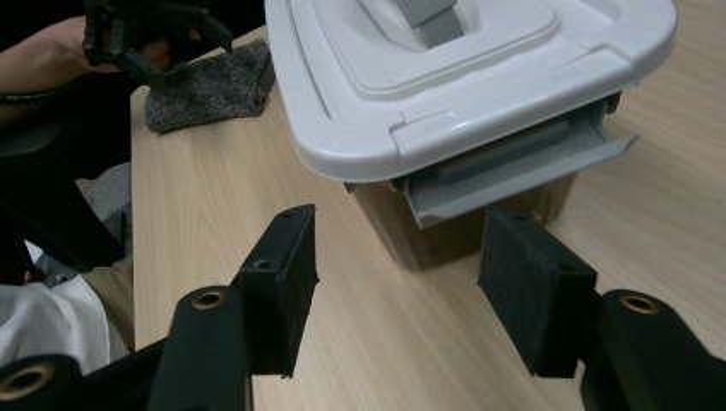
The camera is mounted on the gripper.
### Camera-wise, the spot at pixel (365, 285) or the spot at pixel (312, 62), which is closer?
the spot at pixel (312, 62)

### Tell me the distance from the viewpoint to the spot at pixel (507, 86).
146 mm

### What's the depth to the spot at pixel (425, 353)?
219 mm

### Taking depth into account, what's the distance between the spot at pixel (404, 36) and the spot at pixel (507, 86)?
68 mm

